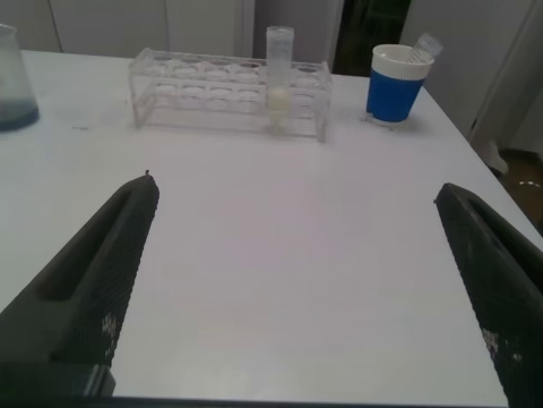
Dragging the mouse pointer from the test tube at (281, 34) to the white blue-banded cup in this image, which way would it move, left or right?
Right.
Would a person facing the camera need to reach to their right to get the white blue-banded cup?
No.
